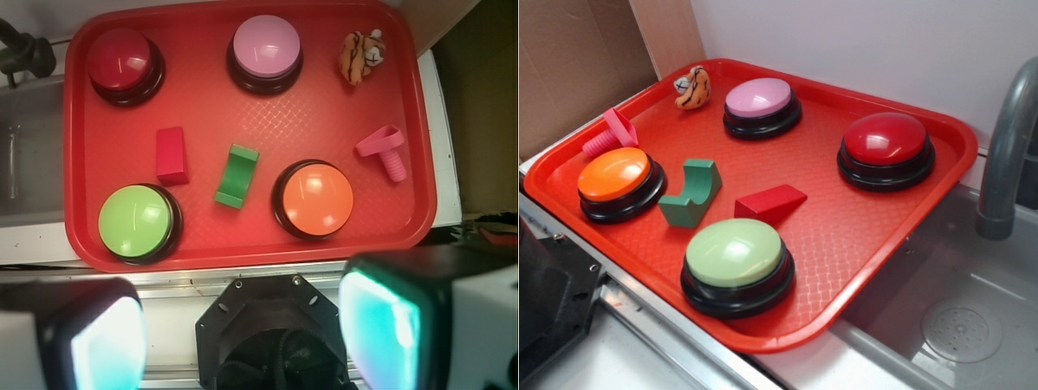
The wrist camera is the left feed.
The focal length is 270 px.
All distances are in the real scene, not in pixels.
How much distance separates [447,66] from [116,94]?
40.6cm

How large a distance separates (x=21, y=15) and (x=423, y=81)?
1.656 ft

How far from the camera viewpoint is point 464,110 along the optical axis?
29.9 centimetres

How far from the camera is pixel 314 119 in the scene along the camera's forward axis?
0.31m

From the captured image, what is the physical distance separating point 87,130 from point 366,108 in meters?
0.33

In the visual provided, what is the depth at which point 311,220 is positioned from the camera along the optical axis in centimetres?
26.6

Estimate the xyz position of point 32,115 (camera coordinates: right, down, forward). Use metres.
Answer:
(-0.274, -0.107, 0.321)

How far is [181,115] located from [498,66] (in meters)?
0.35

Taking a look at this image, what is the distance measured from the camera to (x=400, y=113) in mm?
313

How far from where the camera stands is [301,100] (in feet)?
1.03

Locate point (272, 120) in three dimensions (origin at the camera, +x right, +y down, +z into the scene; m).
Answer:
(0.031, -0.091, 0.311)

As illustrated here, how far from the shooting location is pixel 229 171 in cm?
28.8

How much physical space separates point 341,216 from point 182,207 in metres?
0.17

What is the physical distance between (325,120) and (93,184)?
0.28 meters

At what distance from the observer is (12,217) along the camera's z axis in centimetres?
31.2

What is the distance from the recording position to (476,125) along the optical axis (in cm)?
28.7

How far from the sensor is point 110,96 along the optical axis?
298mm

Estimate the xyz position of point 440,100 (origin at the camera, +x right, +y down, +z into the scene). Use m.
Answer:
(0.246, -0.123, 0.320)
